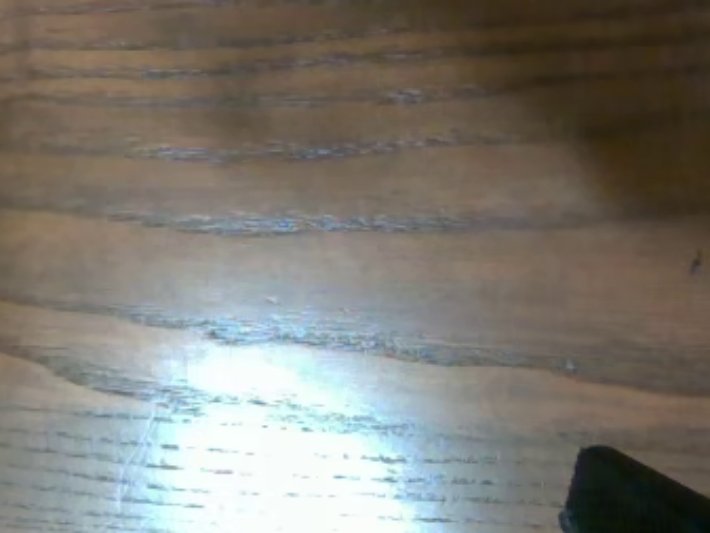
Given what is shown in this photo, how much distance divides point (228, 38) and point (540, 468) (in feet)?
0.388

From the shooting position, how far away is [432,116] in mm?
147

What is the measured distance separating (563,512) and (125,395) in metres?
0.107

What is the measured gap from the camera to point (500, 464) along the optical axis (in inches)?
6.44

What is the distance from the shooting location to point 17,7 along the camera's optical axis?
0.149m

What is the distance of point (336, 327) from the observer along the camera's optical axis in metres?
0.160

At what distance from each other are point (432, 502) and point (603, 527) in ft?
0.254

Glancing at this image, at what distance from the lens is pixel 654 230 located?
0.149 m

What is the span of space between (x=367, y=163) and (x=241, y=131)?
29mm

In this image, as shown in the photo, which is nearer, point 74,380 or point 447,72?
point 447,72

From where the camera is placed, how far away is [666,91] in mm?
143

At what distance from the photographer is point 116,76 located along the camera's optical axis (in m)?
0.151

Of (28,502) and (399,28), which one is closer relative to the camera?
(399,28)

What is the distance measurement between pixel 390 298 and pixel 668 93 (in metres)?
0.067

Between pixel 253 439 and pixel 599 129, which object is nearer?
pixel 599 129

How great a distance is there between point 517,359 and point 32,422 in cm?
12.5

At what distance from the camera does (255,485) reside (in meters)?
0.171

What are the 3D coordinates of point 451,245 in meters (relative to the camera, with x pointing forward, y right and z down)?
(0.153, 0.020, -0.005)

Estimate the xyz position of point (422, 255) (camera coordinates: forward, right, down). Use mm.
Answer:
(154, 14, -2)

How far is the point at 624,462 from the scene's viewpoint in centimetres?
9.3

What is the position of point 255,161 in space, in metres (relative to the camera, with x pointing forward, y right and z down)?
(0.153, -0.023, -0.024)
